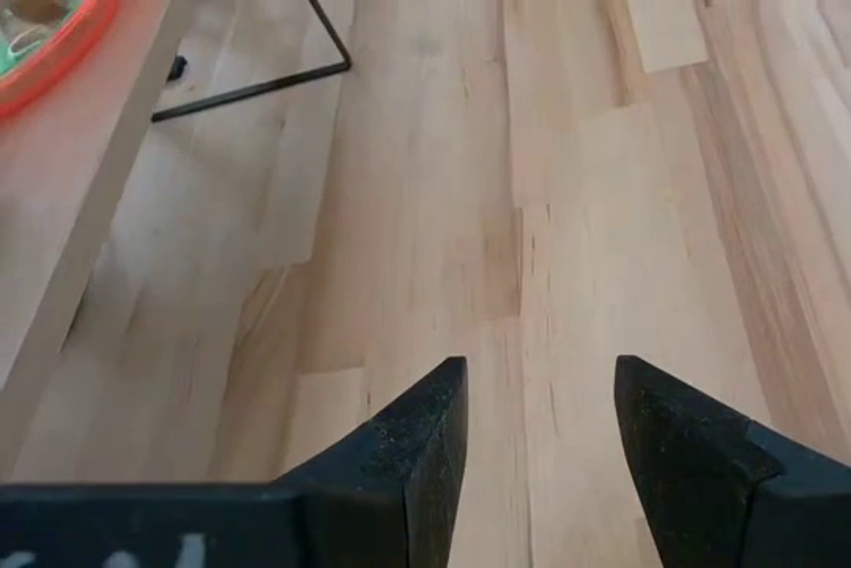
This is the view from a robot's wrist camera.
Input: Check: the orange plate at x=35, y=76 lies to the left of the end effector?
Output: Yes
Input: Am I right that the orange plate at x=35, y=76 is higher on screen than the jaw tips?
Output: Yes
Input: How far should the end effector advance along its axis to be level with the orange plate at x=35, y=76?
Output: 141 millimetres
